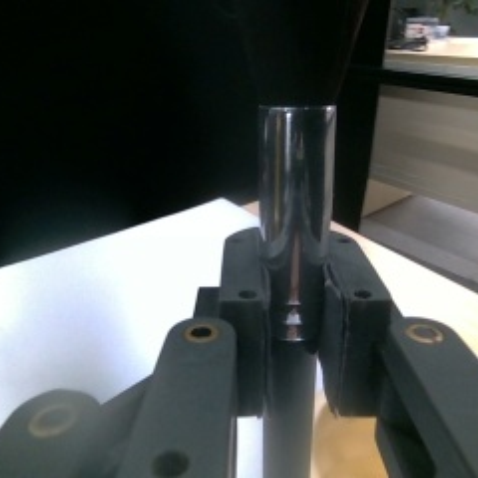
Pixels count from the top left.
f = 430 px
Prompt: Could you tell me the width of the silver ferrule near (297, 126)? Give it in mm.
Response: Probably around 13 millimeters.

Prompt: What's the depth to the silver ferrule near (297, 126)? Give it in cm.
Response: 7.7 centimeters.

